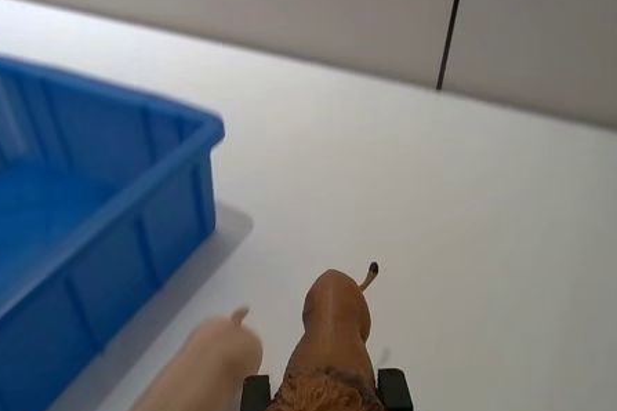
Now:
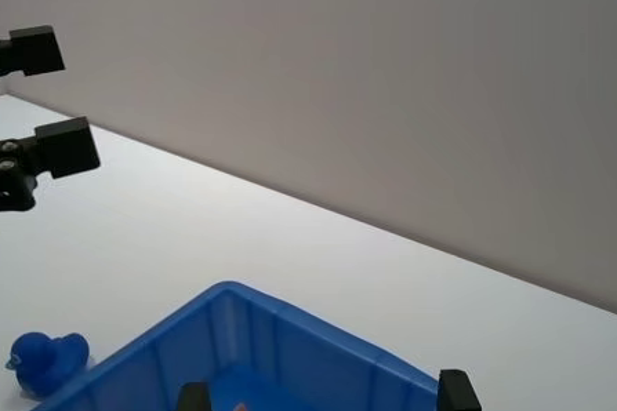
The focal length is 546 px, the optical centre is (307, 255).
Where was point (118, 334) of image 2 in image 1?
out of view
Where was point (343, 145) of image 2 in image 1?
out of view
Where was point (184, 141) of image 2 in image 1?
out of view
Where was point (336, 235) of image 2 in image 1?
[148, 47]
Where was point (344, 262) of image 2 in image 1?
[155, 69]
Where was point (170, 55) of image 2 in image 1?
out of view
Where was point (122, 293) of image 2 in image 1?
out of view
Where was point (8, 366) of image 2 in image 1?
out of view
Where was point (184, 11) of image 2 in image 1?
out of view
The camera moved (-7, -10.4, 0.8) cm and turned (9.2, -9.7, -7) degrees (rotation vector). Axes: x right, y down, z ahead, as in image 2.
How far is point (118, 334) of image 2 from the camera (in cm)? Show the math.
Same point in image 1: out of view, so can't triangulate
Depth by eye ~ 44.3 cm
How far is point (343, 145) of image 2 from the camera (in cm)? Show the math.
Same point in image 1: out of view, so can't triangulate
Depth by eye ~ 55.6 cm
